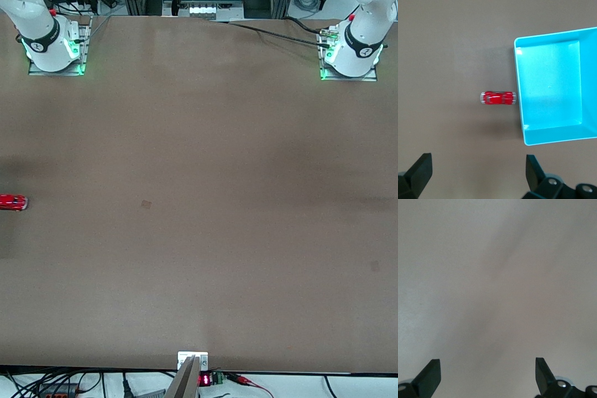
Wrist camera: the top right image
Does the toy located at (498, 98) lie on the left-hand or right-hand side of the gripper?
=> Horizontally, the toy located at (498, 98) is offset from the gripper to the right.
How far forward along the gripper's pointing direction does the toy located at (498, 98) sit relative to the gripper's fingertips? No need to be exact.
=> The approach-axis offset between the TCP and the toy located at (498, 98) is 15 inches.
